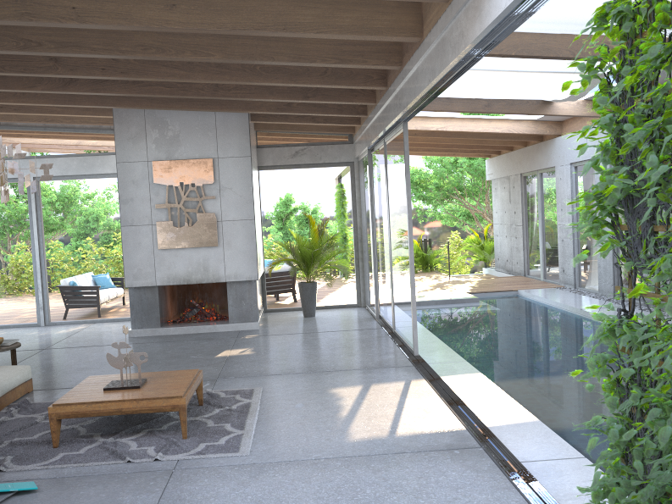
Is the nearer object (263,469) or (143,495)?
(143,495)

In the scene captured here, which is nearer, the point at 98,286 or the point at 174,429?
the point at 174,429

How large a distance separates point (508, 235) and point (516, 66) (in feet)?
33.5

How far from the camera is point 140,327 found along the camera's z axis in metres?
11.7

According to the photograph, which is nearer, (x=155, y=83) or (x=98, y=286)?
(x=155, y=83)

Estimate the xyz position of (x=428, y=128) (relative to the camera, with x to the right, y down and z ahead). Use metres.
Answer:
(1.86, -2.49, 15.15)

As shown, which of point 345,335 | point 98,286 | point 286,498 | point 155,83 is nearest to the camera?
point 286,498

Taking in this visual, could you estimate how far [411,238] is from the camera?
28.6 feet

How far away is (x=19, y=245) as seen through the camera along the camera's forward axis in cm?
1354

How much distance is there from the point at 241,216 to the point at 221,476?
6.99 meters

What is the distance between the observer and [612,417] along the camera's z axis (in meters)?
2.73

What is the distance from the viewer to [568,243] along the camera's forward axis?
15023 mm

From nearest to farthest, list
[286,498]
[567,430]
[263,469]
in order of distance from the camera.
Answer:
[286,498]
[263,469]
[567,430]

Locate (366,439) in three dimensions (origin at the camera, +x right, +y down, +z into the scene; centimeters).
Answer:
(23, 140, 561)

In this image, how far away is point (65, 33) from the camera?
24.1 ft

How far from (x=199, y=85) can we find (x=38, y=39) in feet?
8.73

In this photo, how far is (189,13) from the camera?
6.24 metres

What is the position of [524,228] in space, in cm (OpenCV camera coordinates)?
(451, -57, 1792)

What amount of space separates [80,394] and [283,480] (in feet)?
7.11

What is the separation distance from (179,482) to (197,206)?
23.3 ft

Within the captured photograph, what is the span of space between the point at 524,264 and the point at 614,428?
51.8 feet

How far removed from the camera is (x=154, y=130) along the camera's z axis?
11483 mm

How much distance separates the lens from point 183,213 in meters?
11.5
